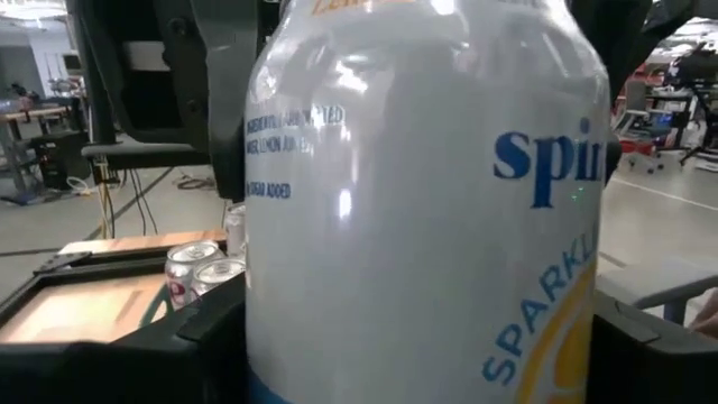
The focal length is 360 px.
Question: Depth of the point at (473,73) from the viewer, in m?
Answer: 0.051 m

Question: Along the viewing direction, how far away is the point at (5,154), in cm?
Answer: 367.5 cm

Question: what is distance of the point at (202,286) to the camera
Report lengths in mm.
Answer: 353 mm

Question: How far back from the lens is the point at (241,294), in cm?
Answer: 7.6 cm

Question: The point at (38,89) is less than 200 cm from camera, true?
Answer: no

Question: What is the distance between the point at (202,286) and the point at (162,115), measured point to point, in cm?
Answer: 26.3 cm

